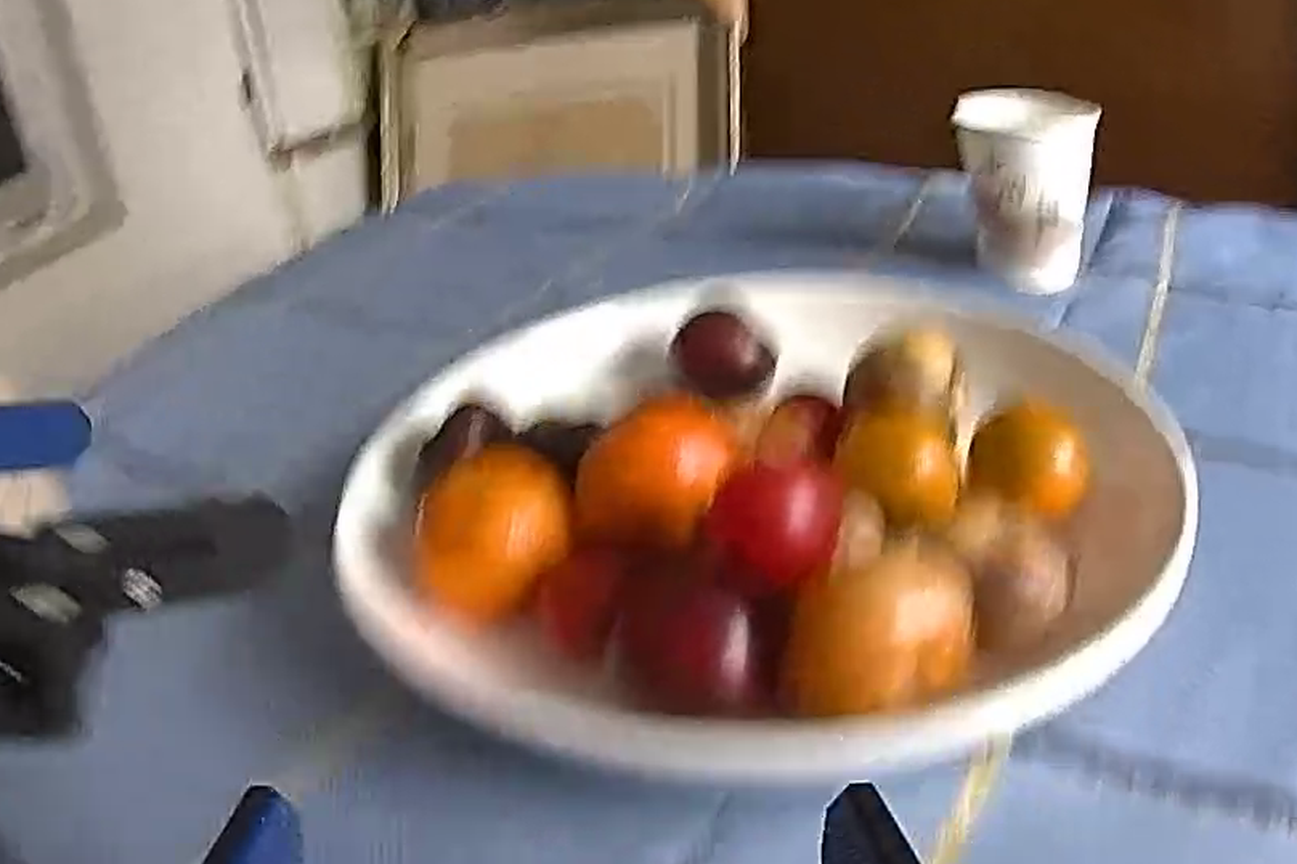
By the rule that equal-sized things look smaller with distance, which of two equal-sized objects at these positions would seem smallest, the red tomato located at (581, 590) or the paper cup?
the paper cup
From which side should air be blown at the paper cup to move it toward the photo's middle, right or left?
right
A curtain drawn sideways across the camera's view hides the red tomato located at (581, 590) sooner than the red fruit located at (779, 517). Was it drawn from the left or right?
left
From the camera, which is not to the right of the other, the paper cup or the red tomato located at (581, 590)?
the red tomato
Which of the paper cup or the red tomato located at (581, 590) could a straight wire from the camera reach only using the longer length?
the paper cup
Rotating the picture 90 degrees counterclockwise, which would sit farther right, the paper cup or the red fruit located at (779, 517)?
the red fruit
